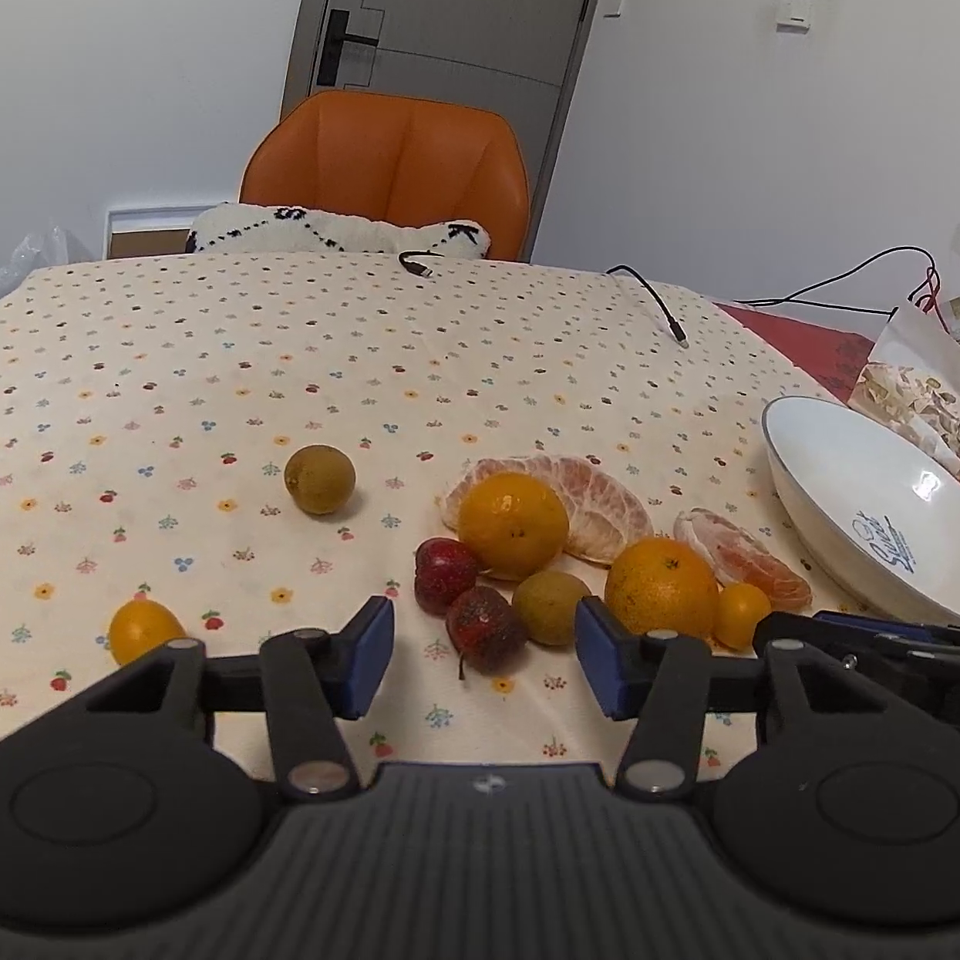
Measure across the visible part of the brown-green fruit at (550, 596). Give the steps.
True size ≈ 2.6 cm
Edge pixels: (534, 641), (560, 571)
Size in the image = √((560 - 534)² + (641 - 571)²) = 75 px
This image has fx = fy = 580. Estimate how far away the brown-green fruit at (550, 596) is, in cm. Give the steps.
Depth = focal length × true size / size in the image = 580 × 2.6 / 75 = 20.1 cm
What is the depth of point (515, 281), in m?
0.524
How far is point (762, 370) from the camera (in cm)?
48.8
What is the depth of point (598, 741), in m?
0.164
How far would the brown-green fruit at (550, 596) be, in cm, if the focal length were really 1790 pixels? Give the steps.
Depth = focal length × true size / size in the image = 1790 × 2.6 / 75 = 62.1 cm
